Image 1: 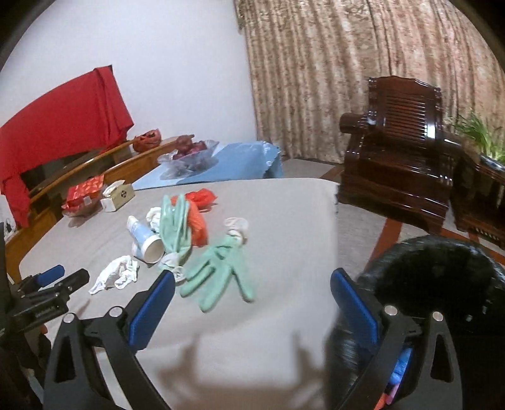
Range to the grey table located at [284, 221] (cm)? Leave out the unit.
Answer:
36.8
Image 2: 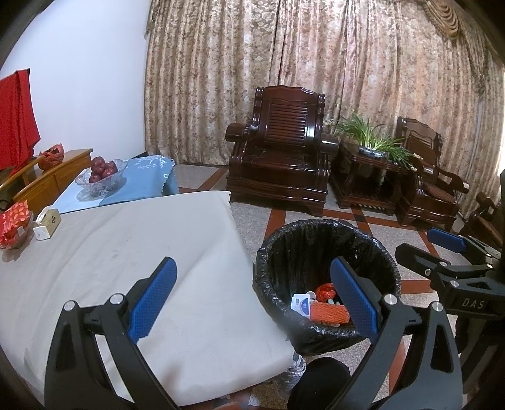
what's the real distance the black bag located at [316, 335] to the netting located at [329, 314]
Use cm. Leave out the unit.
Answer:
25.7
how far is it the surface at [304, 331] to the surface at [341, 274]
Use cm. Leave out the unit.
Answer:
23.5
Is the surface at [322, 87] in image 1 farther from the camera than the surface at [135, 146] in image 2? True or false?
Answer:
false
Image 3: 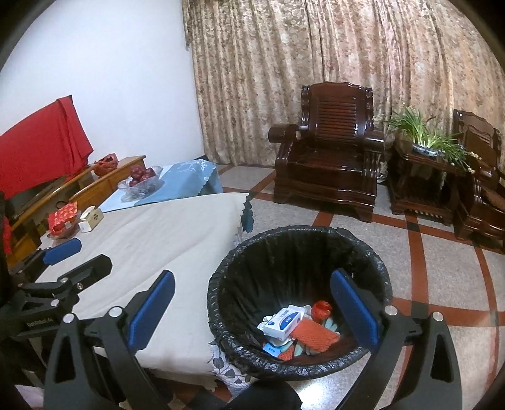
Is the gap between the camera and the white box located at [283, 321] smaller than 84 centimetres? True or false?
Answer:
true
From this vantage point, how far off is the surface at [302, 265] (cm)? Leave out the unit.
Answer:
47.4
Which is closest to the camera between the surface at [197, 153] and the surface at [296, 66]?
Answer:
surface at [296, 66]
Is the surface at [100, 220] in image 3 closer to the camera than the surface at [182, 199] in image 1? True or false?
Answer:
false
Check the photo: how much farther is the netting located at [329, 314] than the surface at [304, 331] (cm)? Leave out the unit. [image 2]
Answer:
20.3
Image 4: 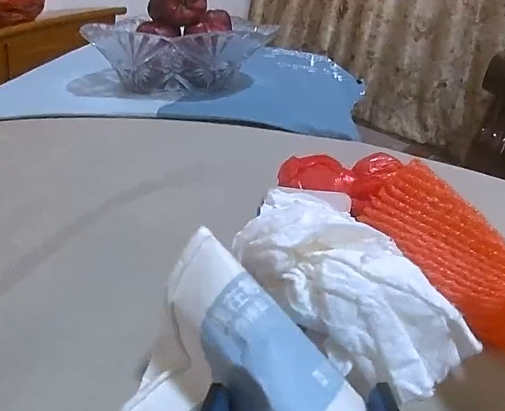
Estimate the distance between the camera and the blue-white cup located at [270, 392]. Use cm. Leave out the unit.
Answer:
9.9
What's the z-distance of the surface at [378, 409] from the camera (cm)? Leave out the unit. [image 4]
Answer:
9.3
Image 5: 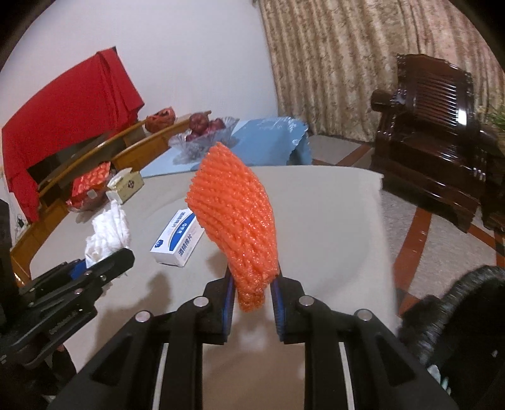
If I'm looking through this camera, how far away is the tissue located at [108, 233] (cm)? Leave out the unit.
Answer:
13.4
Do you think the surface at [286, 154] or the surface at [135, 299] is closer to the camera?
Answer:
surface at [135, 299]
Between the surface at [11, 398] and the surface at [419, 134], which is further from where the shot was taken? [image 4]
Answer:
surface at [419, 134]
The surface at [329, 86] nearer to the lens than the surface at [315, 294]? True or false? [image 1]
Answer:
false
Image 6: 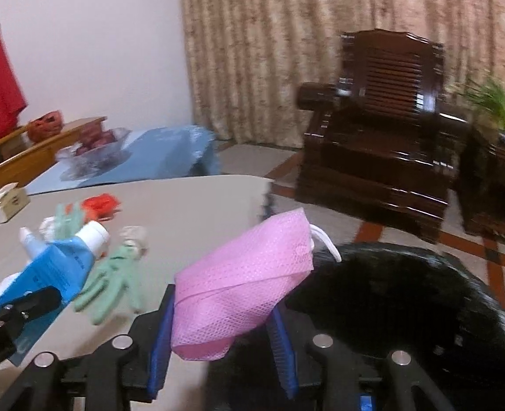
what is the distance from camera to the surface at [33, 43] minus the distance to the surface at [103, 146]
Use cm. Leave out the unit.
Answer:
41.7
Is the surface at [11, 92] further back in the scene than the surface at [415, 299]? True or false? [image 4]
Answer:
true
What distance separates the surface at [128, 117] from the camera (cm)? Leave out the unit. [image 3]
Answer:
160.2
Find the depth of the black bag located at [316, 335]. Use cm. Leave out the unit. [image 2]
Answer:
25.4
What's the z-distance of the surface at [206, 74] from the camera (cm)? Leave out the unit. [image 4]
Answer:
49.9
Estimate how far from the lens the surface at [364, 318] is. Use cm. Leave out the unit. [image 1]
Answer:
6.3
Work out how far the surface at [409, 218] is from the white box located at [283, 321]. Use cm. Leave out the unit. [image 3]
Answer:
142.1
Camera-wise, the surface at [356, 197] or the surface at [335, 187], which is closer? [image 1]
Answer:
surface at [335, 187]
